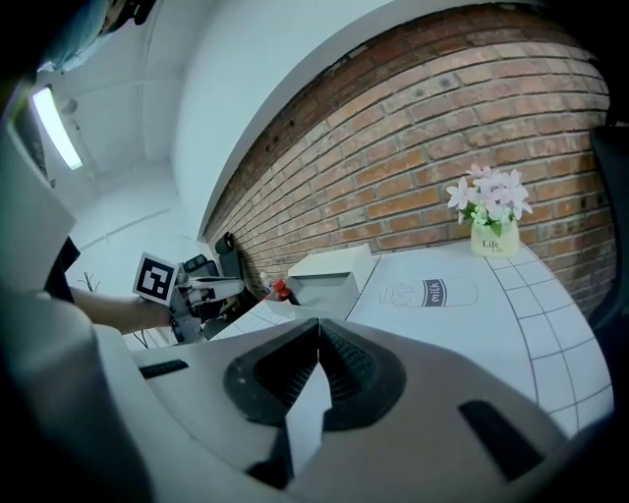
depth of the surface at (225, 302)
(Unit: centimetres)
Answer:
About 114.0 centimetres
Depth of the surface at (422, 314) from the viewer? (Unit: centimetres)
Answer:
About 21.4 centimetres
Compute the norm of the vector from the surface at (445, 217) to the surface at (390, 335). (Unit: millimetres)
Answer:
About 453 millimetres
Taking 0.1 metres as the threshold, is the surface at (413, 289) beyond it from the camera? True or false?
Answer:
True
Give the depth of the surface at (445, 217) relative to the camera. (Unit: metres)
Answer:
About 0.353 metres
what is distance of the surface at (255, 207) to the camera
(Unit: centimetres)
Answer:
About 89.7 centimetres
